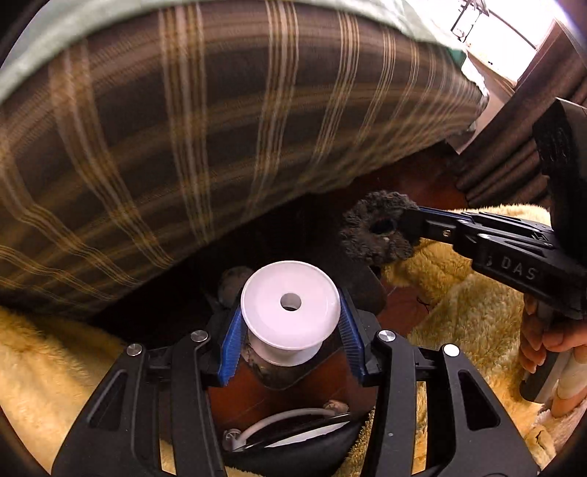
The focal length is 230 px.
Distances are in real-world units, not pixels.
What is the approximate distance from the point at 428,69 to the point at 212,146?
0.189m

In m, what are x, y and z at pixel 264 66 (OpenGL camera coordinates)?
(-0.011, 0.067, -0.070)

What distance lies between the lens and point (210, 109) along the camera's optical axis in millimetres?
73

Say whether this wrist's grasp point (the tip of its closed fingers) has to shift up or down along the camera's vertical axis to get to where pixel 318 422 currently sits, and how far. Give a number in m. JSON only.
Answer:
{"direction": "down", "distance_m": 0.218}

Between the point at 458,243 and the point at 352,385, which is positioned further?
the point at 352,385

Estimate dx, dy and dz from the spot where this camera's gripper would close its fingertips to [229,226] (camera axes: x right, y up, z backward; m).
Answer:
(-0.052, 0.043, -0.049)

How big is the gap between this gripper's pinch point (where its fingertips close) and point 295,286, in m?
0.022

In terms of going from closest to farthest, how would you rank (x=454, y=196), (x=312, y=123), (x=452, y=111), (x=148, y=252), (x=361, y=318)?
(x=361, y=318) < (x=312, y=123) < (x=148, y=252) < (x=452, y=111) < (x=454, y=196)

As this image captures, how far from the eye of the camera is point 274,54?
6.8 centimetres

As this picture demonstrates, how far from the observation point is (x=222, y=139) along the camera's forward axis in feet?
0.294

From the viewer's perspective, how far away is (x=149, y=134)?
0.065 meters

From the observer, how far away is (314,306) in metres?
0.105

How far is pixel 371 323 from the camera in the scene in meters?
0.086

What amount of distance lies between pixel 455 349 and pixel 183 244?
173mm

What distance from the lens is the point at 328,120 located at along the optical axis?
0.385ft

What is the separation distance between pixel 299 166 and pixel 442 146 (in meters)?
1.333

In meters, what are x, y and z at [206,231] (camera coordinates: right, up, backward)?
(-0.064, 0.004, -0.156)

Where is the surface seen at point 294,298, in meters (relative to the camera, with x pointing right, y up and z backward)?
(0.000, -0.030, -0.108)

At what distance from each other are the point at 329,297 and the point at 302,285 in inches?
0.59

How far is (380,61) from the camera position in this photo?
0.098 metres

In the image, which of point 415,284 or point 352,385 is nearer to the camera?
point 415,284

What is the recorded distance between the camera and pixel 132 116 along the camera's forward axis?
0.054 m

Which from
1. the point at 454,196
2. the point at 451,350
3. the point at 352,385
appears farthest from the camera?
the point at 454,196

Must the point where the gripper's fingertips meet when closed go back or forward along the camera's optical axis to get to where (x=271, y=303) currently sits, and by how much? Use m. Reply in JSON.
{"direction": "back", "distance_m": 0.028}

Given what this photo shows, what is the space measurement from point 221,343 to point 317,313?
0.048 meters

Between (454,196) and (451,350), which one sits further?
(454,196)
